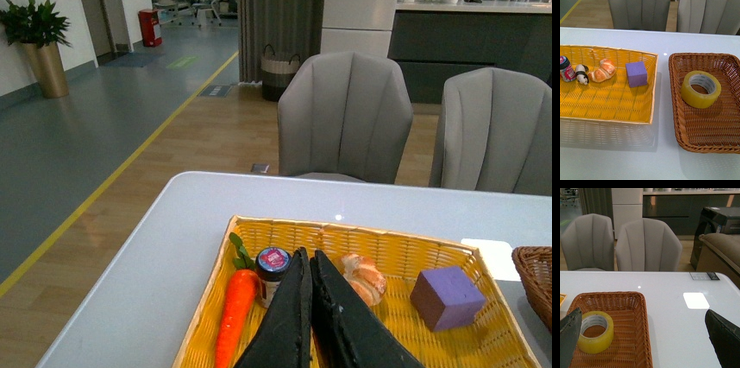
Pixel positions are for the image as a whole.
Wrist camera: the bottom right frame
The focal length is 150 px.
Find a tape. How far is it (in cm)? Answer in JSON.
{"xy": [595, 341], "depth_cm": 39.1}
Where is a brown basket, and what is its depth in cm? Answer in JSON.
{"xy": [607, 295], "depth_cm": 54.2}
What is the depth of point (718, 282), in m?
0.754
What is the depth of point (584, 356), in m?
0.411
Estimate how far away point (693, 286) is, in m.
0.726
